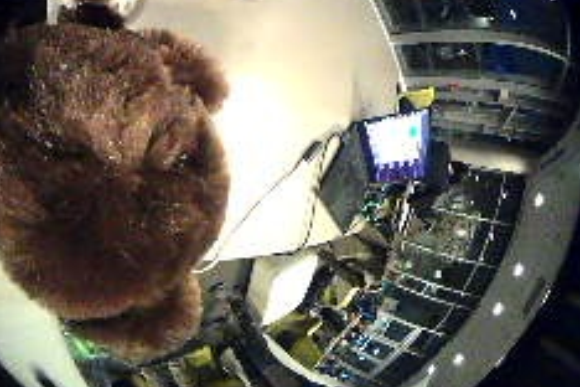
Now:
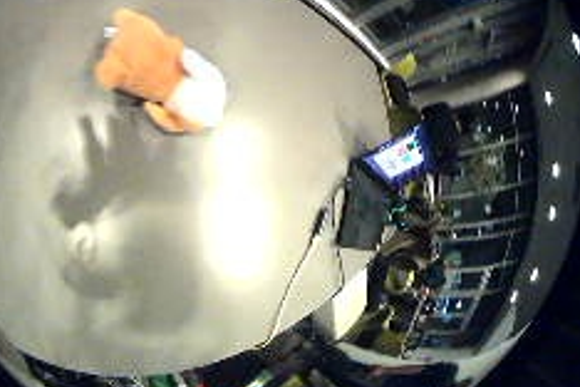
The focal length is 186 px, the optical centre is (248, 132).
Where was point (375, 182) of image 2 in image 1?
[365, 160]
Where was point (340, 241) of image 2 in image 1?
[320, 192]
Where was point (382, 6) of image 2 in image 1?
[422, 36]
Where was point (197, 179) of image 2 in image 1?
[224, 24]
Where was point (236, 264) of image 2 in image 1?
[223, 131]
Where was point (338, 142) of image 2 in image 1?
[348, 96]
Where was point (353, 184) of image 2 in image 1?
[348, 142]
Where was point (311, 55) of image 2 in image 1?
[349, 14]
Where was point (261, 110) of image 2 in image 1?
[297, 16]
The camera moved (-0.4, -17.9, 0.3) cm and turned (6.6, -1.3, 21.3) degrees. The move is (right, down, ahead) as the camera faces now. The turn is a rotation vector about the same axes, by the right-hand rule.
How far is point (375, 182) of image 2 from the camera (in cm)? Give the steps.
In image 1: (365, 160)
Lens distortion: too large to triangulate
Estimated depth ≈ 58.4 cm
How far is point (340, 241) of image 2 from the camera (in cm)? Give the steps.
In image 1: (320, 192)
Lens distortion: too large to triangulate
Estimated depth ≈ 41.4 cm
